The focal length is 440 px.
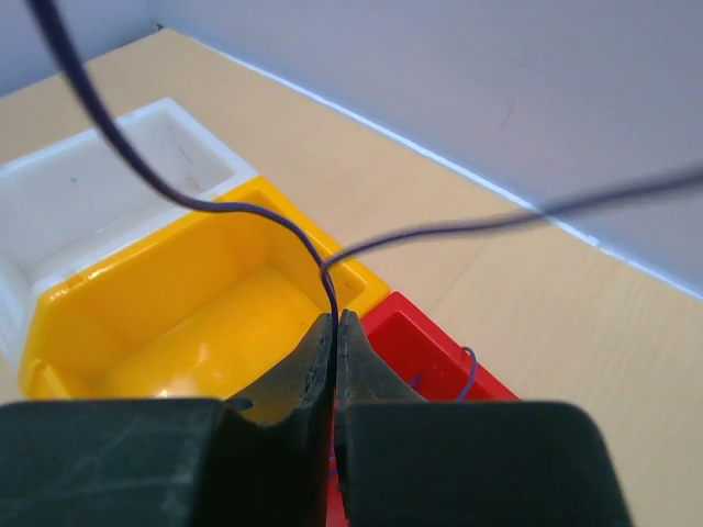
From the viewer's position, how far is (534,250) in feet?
1.161

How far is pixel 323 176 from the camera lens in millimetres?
403

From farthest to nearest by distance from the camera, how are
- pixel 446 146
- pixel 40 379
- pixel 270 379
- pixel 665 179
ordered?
pixel 446 146 > pixel 665 179 > pixel 40 379 > pixel 270 379

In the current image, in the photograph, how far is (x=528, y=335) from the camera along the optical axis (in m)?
0.306

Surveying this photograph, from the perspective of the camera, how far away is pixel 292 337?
29.8 centimetres

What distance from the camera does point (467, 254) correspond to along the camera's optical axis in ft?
1.149

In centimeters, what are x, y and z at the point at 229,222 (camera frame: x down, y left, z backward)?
(-2.8, 8.0, -28.0)

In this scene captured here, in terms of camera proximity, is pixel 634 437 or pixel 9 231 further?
pixel 9 231

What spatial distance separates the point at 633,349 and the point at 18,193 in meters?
0.438

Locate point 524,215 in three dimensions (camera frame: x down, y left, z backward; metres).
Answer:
(-0.044, -0.147, -0.373)

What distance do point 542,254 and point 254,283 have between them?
230 millimetres

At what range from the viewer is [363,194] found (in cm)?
38.9

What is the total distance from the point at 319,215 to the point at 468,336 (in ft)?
0.522

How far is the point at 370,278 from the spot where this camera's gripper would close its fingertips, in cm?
8.9

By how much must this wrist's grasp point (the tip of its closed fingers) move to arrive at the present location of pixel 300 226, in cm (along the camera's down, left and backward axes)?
(-4.3, 2.7, -11.2)

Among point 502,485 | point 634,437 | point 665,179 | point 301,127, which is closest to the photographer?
point 502,485

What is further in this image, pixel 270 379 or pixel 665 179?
pixel 665 179

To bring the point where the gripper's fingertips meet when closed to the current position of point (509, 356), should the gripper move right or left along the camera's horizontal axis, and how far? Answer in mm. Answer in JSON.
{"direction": "right", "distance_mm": 112}

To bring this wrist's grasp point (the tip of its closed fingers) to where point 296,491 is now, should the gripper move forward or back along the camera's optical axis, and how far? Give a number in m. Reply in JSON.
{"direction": "back", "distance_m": 0.088}

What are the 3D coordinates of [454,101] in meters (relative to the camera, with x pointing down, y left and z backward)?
(-0.143, -0.087, -0.375)

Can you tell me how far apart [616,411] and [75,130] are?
0.535m

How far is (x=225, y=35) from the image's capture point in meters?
0.530

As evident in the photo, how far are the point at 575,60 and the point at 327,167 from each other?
8.52 inches

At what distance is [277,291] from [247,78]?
30.7cm

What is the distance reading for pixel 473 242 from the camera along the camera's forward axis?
0.359 meters

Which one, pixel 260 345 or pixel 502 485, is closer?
pixel 502 485

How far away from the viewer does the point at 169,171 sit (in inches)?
14.17
